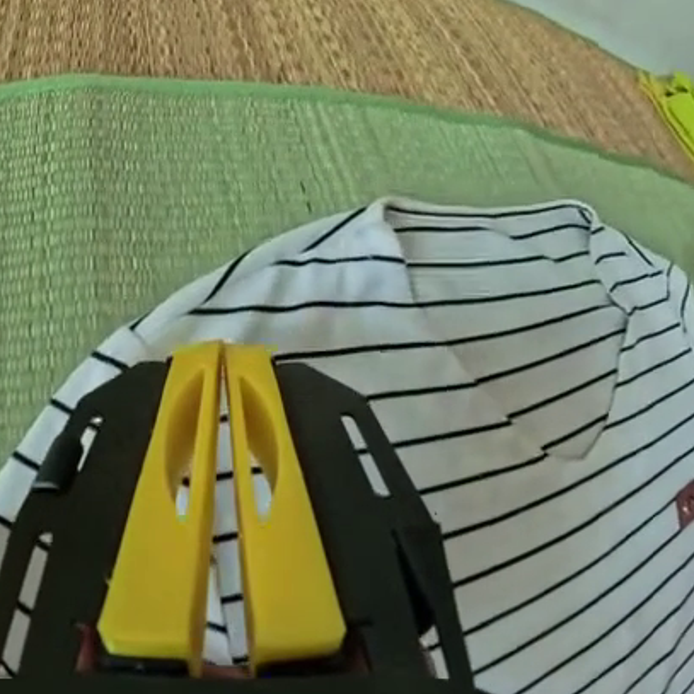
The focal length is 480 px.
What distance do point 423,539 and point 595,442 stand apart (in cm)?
19.7

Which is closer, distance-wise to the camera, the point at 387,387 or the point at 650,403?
the point at 387,387

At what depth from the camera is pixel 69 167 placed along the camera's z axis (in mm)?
172

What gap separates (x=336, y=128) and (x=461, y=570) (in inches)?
8.69

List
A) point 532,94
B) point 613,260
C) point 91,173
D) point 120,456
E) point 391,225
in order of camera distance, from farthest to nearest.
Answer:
1. point 532,94
2. point 613,260
3. point 391,225
4. point 91,173
5. point 120,456

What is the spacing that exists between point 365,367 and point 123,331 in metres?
0.094

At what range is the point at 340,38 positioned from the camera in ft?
0.952

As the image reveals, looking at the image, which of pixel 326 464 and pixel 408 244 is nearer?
pixel 326 464

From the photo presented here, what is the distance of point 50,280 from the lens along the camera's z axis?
6.04 inches

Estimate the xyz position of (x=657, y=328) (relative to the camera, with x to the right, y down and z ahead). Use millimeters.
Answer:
(218, -14, 304)

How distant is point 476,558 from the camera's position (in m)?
0.183

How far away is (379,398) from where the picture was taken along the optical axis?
19.0 cm

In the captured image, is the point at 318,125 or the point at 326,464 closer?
the point at 326,464

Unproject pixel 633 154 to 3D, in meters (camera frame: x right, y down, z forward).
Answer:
(0.301, -0.191, 0.432)

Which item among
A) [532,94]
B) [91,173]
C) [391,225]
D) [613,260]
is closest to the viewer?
[91,173]

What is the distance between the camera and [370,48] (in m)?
0.300

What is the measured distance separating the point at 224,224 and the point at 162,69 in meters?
0.110

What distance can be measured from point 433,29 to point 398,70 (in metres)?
0.095

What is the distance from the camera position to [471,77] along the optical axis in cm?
33.7

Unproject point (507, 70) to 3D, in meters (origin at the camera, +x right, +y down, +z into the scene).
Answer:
(0.149, -0.234, 0.373)

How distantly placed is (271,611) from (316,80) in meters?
0.277

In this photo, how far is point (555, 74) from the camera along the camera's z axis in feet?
1.389

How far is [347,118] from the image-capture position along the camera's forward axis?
0.829ft
